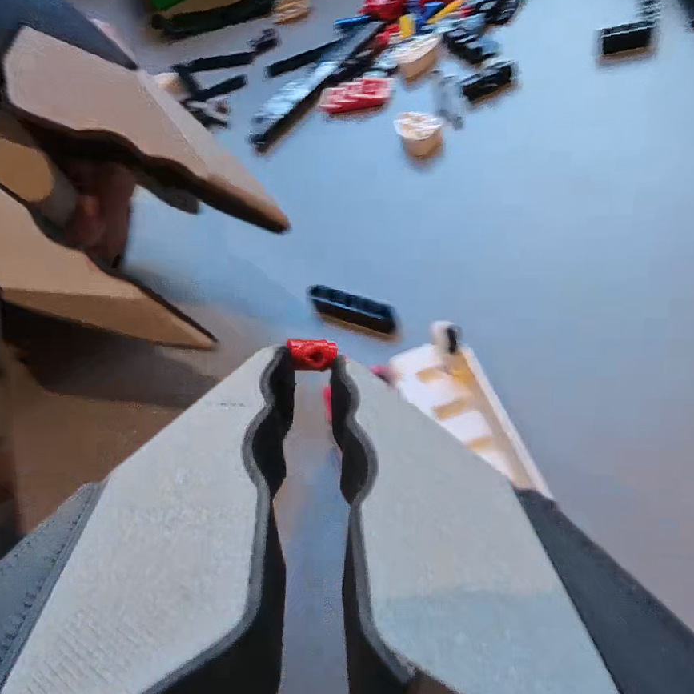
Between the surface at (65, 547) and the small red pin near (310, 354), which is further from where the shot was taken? It's the small red pin near (310, 354).
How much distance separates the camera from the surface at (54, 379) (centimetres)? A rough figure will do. About 28 cm.
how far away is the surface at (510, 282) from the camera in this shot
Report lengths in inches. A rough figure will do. 9 in from the camera.
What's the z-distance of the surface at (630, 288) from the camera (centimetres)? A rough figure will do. The surface at (630, 288) sits about 22 cm away.
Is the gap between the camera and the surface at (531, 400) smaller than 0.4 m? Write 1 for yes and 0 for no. 1
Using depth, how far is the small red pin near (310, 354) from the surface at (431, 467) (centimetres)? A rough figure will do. It's about 5 cm.
